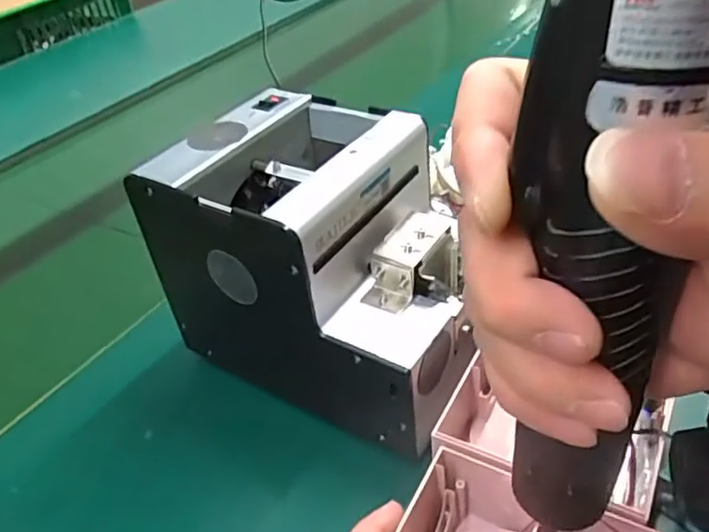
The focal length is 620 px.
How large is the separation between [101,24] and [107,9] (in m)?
0.036

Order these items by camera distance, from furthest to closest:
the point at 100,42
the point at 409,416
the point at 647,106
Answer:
the point at 100,42
the point at 409,416
the point at 647,106

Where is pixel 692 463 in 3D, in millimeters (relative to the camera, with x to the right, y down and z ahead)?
(116, 68, 213)

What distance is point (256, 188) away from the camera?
0.388 m

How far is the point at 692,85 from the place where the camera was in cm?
11.1

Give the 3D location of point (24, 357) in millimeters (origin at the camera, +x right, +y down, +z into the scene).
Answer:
(-264, 73, 493)

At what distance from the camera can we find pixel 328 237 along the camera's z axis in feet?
0.991

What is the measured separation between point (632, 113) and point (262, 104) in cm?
30.1

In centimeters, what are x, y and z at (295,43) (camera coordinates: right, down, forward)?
(-11.6, -43.4, 120.3)

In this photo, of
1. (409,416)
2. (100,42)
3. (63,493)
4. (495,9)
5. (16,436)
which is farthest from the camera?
(100,42)

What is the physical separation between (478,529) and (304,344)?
12.9cm

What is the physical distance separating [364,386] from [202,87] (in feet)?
2.156

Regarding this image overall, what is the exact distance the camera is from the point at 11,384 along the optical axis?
1.582ft

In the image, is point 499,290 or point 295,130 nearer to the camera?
point 499,290

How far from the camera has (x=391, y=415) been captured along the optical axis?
1.066 ft

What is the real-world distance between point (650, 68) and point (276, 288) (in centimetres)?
22.9

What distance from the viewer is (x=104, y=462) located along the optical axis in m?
0.366

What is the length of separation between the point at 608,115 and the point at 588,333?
52 mm

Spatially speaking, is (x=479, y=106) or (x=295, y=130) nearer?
(x=479, y=106)

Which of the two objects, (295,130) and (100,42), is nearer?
(295,130)

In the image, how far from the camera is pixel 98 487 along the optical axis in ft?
1.157

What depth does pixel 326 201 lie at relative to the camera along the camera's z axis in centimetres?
30.1

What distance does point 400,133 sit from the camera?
34.7cm
